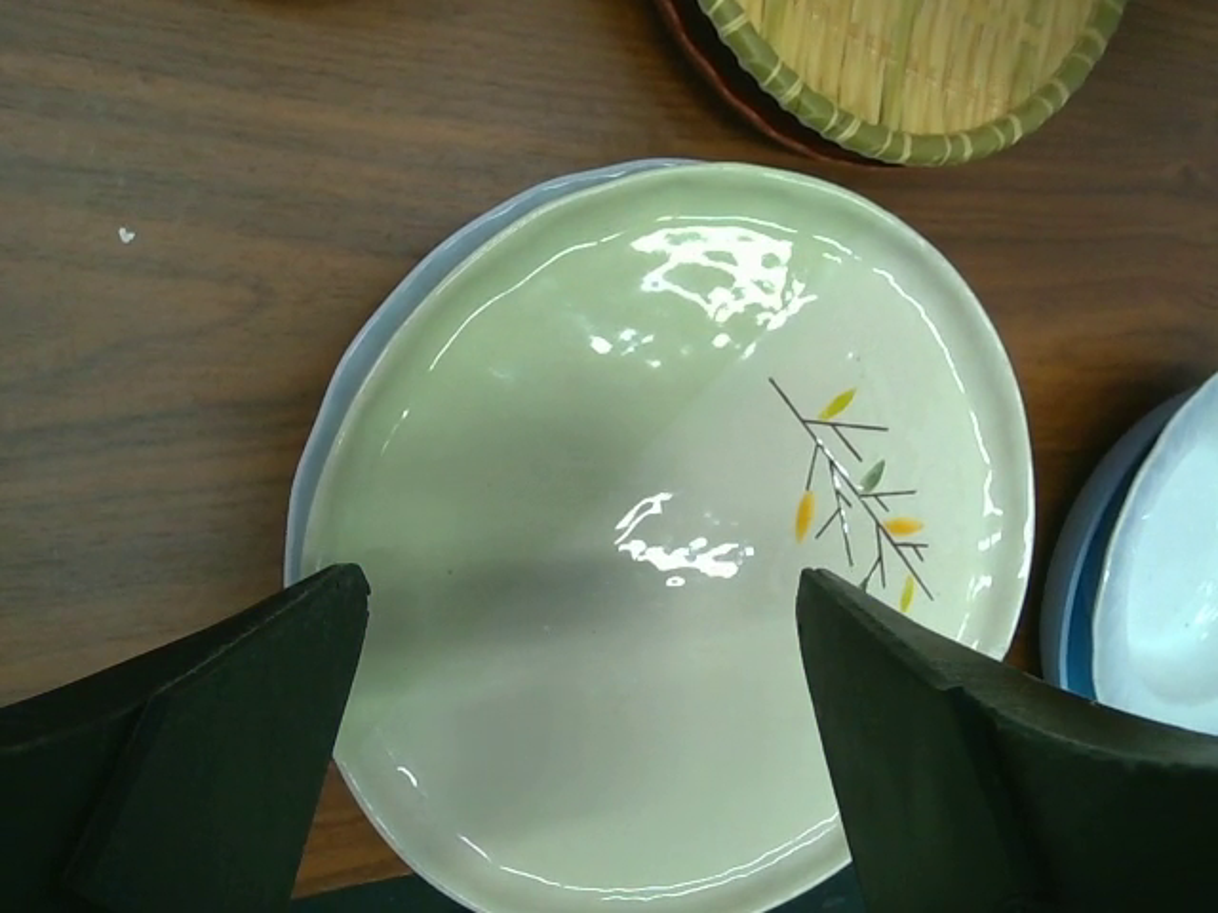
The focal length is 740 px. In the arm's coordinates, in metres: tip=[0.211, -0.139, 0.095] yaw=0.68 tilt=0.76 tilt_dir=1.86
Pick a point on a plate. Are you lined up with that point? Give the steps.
Plate: at (708, 381)
Where the gripper would land, going straight down: (534, 541)
Gap right in the picture ≈ 0.043 m
Gap up in the picture ≈ 0.039 m
Picture right, in the arm's axes = (cos(yaw), sin(yaw)) = (cos(0.68), sin(0.68)) = (0.778, 0.629)
Picture up, in the arm's axes = (-sin(yaw), cos(yaw)) = (-0.629, 0.778)
Move = gap right × picture right + gap up × picture up = 0.043 × (0.778, 0.629) + 0.039 × (-0.629, 0.778) = (0.009, 0.057) m
Goal = tip + move = (0.211, -0.139) + (0.009, 0.057) = (0.220, -0.082) m
Distance to move = √(0.009² + 0.057²) = 0.058 m
Lined up (within 0.02 m)? 0.058 ≥ 0.02, so no
